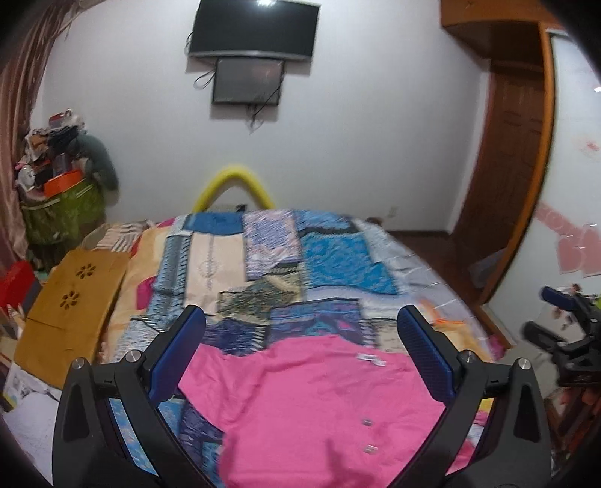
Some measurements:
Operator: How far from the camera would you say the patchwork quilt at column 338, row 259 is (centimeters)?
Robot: 68.3 cm.
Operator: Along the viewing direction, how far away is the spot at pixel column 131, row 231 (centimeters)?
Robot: 76.2 cm.
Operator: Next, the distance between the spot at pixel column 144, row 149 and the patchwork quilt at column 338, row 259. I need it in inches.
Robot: 53.6 in.
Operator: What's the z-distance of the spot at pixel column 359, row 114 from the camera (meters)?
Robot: 1.373 m.
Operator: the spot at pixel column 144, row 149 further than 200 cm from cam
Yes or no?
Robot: No.
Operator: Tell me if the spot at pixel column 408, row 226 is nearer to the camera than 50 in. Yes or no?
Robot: No.
